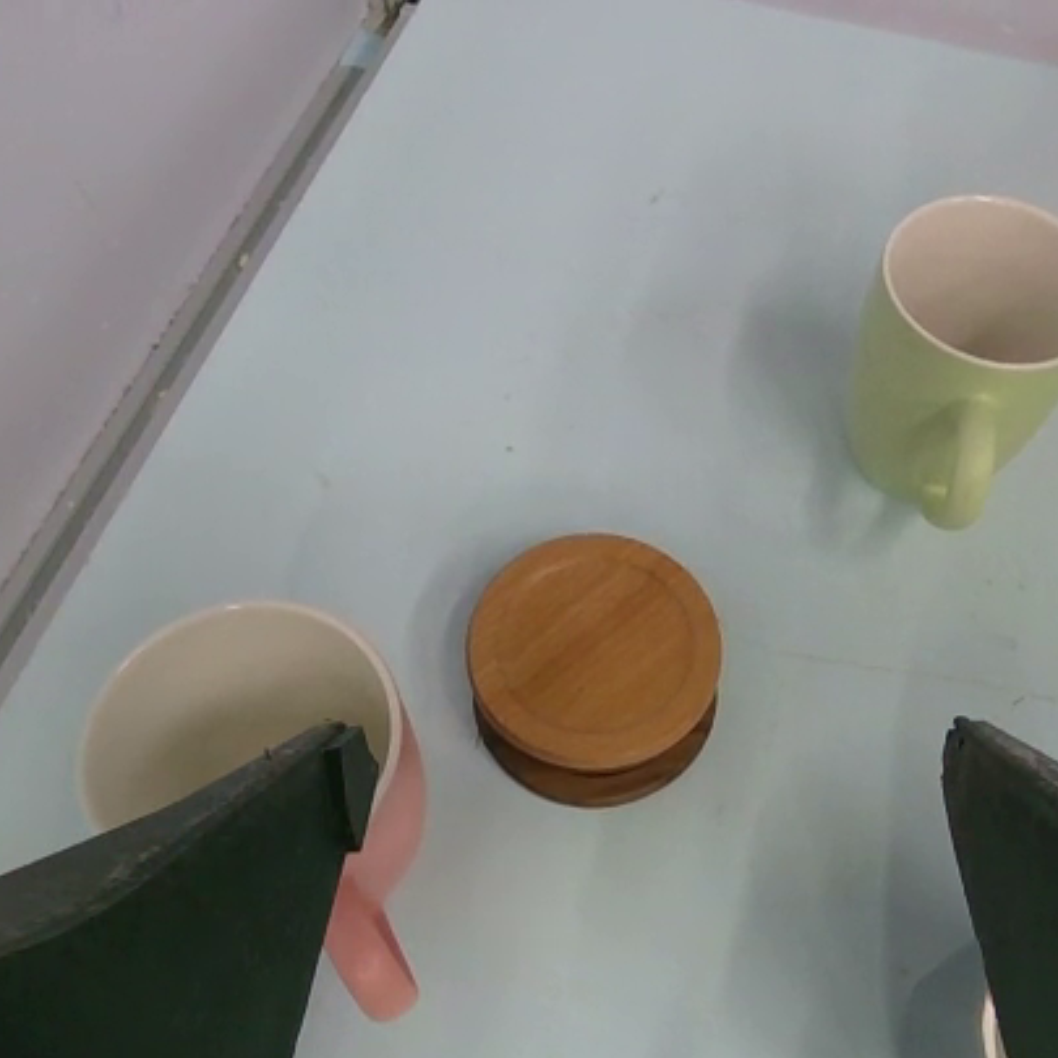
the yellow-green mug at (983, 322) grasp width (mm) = 74
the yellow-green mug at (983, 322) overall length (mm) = 116
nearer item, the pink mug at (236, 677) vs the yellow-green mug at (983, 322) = pink mug
